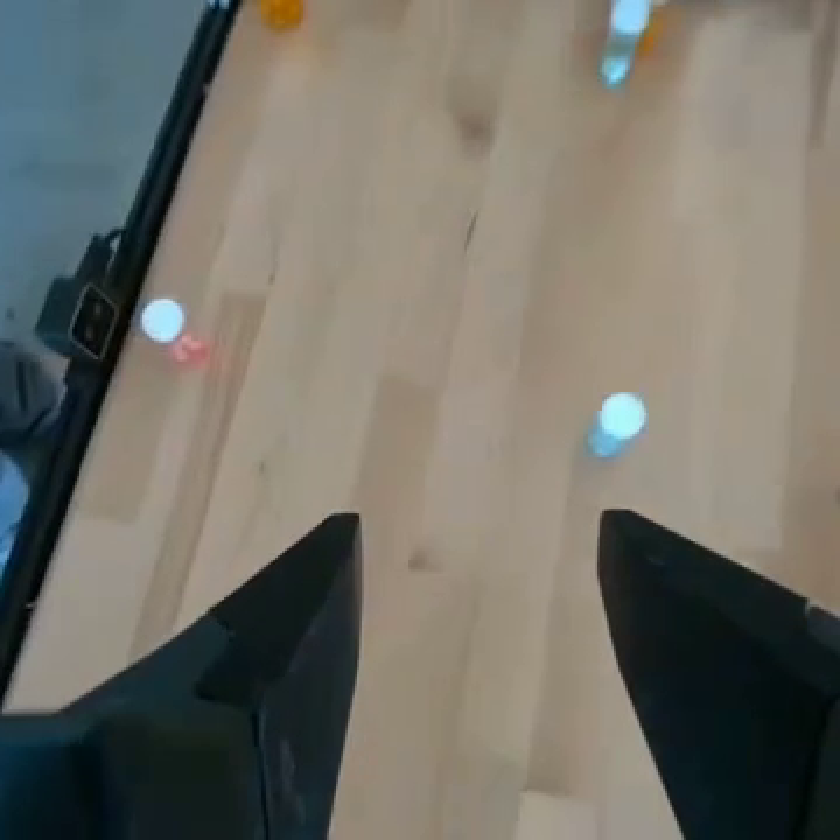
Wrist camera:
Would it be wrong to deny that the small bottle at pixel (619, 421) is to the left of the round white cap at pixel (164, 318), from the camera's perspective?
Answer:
no
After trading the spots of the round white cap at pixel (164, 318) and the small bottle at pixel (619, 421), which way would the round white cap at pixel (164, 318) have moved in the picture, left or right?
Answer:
right
